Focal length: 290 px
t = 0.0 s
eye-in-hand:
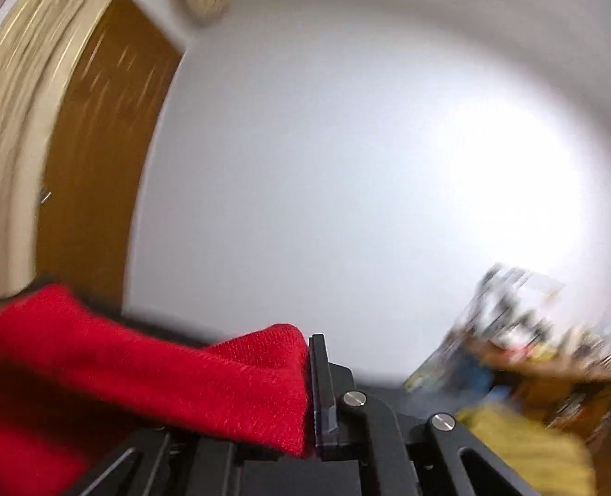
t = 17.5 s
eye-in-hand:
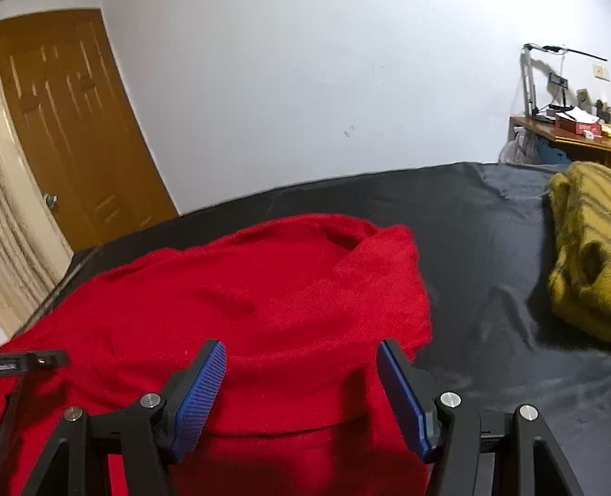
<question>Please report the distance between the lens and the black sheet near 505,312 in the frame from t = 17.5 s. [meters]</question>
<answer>about 0.16m</answer>
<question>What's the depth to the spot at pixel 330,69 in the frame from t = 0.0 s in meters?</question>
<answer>about 1.57m</answer>
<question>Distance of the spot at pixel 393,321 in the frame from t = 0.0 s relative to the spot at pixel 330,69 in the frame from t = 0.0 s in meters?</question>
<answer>about 1.62m</answer>
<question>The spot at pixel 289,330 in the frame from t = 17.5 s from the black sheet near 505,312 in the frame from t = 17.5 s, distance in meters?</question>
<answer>about 0.15m</answer>
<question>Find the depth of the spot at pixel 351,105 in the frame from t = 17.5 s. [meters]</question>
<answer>about 1.29m</answer>
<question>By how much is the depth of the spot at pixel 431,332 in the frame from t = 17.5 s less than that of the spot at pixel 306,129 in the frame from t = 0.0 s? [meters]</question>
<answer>1.42m</answer>
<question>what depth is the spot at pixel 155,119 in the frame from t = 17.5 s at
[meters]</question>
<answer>about 1.47m</answer>
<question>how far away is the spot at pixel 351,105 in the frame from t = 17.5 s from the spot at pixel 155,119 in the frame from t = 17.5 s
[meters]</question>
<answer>about 1.18m</answer>
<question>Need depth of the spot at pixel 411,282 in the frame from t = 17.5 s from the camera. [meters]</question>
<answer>about 0.20m</answer>
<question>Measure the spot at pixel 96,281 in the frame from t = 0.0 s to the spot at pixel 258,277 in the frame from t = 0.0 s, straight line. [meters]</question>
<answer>about 1.04m</answer>
